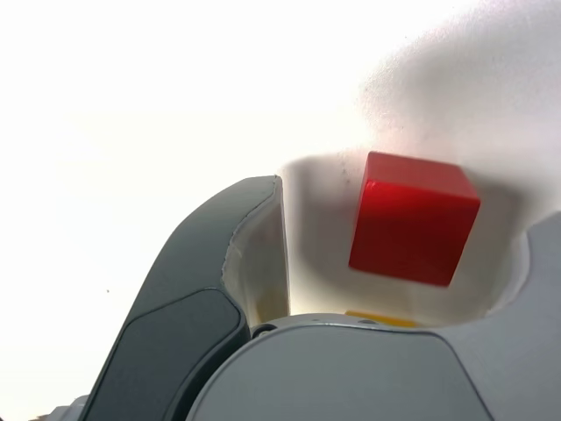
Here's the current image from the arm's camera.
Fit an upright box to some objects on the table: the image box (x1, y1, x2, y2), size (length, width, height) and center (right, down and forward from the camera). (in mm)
1. red cube: [349, 153, 480, 286], [40, 39, 40], [53, 0, 146] mm

